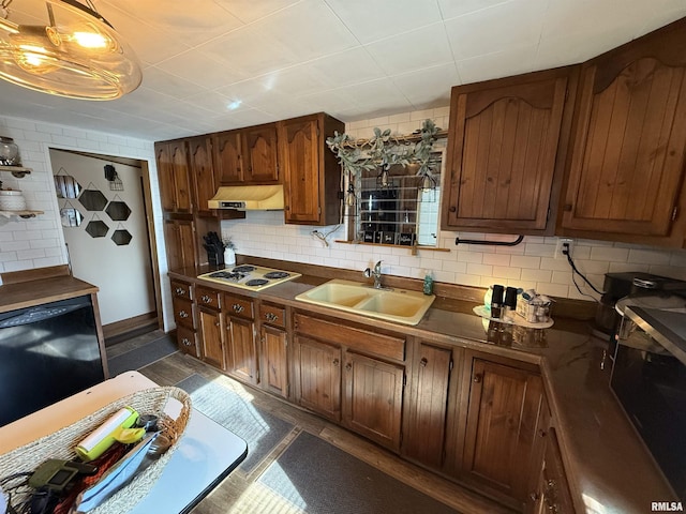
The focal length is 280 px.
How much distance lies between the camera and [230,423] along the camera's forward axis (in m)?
2.03

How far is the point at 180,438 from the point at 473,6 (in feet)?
5.39

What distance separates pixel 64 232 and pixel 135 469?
3.39m

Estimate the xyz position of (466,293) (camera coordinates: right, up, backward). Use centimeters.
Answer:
(87, -26, -194)

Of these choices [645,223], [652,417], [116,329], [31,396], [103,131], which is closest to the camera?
[652,417]

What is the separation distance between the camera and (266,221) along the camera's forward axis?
2.84m

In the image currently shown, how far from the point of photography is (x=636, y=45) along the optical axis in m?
1.12

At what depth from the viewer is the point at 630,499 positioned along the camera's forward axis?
66 cm

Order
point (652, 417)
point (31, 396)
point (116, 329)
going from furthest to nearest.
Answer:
point (116, 329) > point (31, 396) > point (652, 417)

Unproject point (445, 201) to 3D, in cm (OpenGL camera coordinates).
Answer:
(63, 34, -170)

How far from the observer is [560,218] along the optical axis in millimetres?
1426

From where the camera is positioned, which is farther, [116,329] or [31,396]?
[116,329]

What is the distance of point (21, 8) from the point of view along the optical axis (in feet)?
3.22

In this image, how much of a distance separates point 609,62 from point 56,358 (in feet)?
12.5

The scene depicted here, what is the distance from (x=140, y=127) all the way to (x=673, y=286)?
12.2ft

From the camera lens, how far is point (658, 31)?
3.48 ft

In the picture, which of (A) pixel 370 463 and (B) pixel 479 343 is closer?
(B) pixel 479 343

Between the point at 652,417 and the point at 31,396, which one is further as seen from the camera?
the point at 31,396

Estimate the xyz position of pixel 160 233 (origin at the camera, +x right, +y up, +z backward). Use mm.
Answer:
(-2115, 267, -3199)

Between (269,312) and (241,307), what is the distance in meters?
0.31

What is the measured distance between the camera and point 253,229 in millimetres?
2959

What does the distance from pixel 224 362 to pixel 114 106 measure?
216 centimetres

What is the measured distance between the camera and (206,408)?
2166 mm
